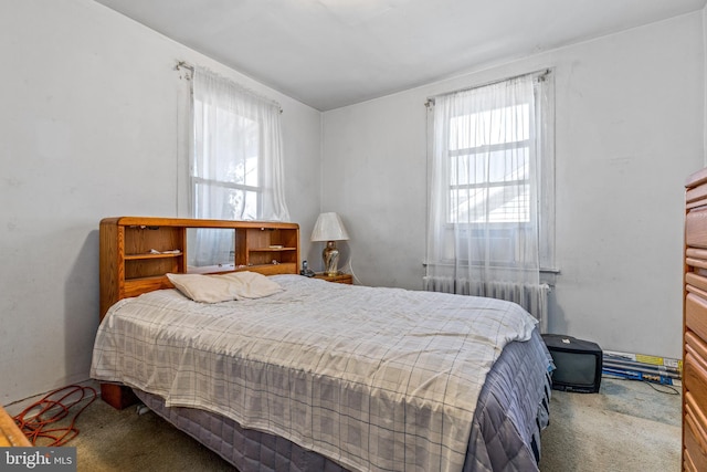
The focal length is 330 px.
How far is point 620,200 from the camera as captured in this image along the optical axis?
2572 millimetres

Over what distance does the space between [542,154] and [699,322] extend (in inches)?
88.7

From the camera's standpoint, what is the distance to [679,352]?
2402mm

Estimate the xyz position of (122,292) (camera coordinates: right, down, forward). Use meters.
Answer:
(-1.44, 0.35, 2.03)

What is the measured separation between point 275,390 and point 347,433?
332mm

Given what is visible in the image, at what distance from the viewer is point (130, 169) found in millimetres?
2396

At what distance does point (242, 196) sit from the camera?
10.3 feet

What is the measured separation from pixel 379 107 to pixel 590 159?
7.04 feet

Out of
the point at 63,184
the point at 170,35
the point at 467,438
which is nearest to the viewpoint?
the point at 467,438

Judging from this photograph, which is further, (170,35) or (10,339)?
(170,35)

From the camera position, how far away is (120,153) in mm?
2344

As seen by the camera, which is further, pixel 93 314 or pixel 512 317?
pixel 93 314

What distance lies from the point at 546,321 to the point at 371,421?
92.2 inches

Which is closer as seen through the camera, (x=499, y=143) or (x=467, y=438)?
(x=467, y=438)

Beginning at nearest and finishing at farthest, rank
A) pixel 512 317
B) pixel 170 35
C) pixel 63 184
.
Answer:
pixel 512 317 → pixel 63 184 → pixel 170 35

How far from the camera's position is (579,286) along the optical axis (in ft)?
8.93

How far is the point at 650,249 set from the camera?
2480mm

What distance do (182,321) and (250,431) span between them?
669mm

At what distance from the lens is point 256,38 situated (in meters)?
2.62

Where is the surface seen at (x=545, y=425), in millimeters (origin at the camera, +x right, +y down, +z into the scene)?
(904, 891, 1547)

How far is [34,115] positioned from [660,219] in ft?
14.0

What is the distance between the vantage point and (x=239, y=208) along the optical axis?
310cm

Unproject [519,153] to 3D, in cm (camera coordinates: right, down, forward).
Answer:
(146, -73, 288)
